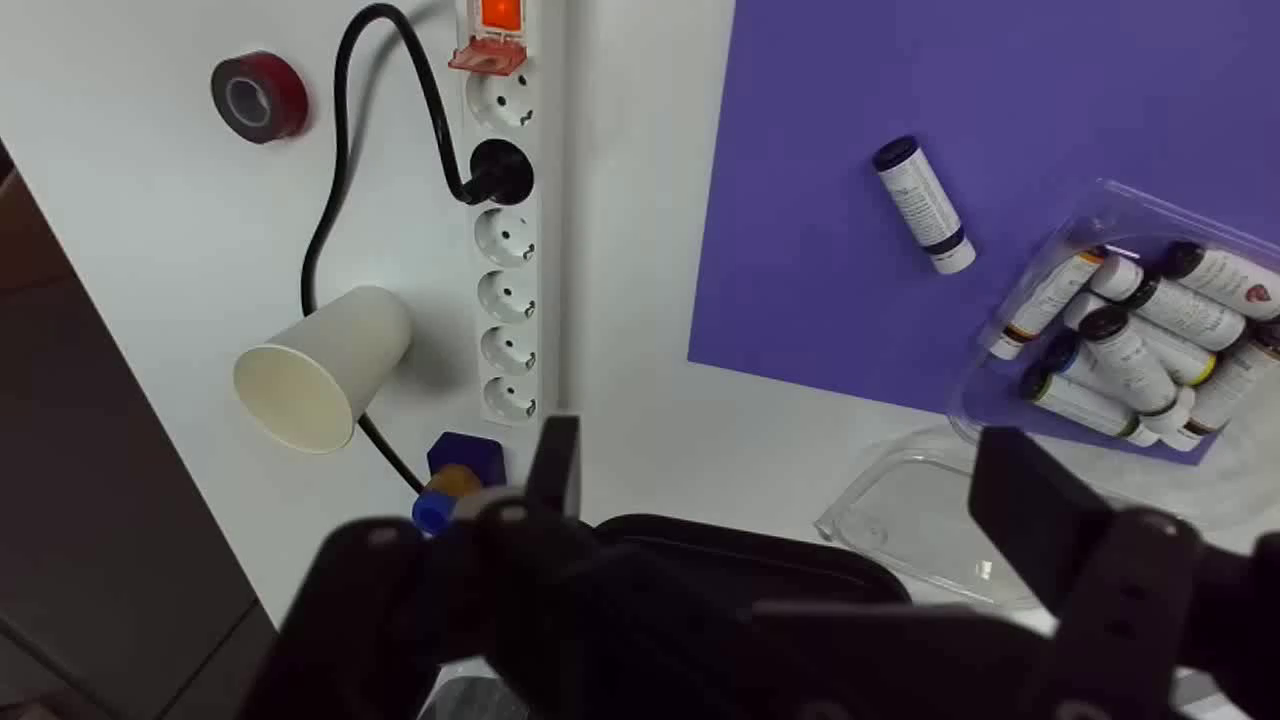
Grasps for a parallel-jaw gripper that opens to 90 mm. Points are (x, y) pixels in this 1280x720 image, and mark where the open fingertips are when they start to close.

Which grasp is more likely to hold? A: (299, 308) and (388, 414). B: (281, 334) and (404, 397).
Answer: A

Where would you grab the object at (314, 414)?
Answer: [[299, 309], [383, 418]]

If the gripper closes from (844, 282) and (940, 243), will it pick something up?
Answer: No

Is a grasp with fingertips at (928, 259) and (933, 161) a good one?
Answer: No

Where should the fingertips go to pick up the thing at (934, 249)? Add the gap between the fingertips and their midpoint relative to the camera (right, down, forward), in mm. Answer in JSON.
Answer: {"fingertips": [[887, 220], [965, 181]], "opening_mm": 45, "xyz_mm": [156, -90, 408]}

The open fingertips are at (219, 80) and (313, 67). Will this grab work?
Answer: Yes

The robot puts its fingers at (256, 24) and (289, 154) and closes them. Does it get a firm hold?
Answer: Yes

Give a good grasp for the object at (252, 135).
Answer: [[240, 34], [303, 147]]

